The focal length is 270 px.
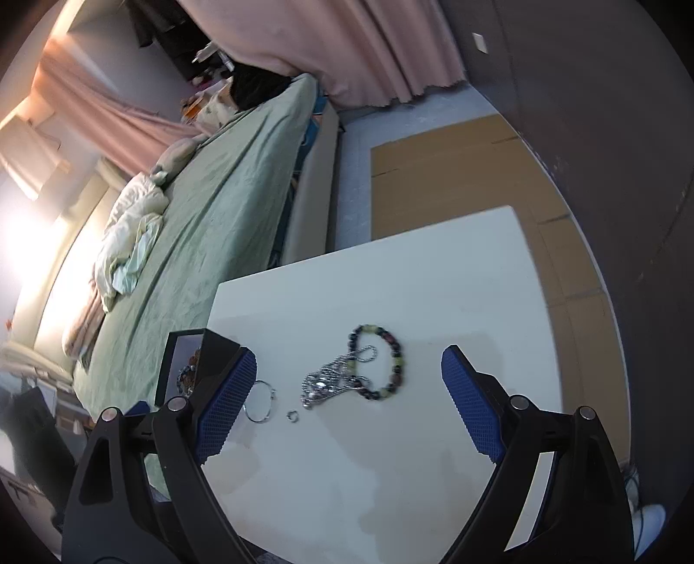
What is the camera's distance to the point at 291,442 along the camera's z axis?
230 mm

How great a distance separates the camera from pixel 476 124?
0.98 m

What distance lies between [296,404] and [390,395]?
0.332 feet

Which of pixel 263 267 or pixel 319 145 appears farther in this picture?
pixel 319 145

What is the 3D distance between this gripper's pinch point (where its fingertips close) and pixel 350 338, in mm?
128

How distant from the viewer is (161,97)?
1421 millimetres

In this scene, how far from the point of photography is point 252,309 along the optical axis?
1.160 ft

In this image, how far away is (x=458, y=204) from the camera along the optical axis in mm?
826

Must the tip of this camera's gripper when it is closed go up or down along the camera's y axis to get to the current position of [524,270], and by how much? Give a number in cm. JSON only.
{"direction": "up", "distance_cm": 4.3}

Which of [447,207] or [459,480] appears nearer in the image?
[459,480]

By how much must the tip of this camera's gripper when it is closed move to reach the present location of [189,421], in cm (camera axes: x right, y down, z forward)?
(-5.1, 0.9, -6.5)

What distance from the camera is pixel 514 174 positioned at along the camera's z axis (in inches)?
29.98

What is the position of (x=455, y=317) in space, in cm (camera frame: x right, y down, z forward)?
(9.4, 3.4, 21.8)

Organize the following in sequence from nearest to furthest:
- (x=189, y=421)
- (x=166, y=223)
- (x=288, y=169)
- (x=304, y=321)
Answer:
(x=189, y=421) < (x=304, y=321) < (x=288, y=169) < (x=166, y=223)

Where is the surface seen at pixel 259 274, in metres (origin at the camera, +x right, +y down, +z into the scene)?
(-0.133, -0.005, 0.384)

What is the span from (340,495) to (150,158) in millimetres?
2478

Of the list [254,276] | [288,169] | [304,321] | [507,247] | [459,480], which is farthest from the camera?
[288,169]

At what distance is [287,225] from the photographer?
0.72 metres

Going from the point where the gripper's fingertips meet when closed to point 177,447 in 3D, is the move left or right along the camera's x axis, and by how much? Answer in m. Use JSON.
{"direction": "left", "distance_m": 0.047}

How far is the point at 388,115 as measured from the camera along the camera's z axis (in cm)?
134.6

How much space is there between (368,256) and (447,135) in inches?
41.31

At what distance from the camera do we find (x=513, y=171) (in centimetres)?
76.7

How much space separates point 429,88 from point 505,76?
2.627 feet

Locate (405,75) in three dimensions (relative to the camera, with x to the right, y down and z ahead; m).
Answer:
(0.313, -1.110, 1.129)

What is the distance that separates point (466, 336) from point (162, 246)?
95.7 centimetres

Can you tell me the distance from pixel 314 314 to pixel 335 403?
0.342 feet
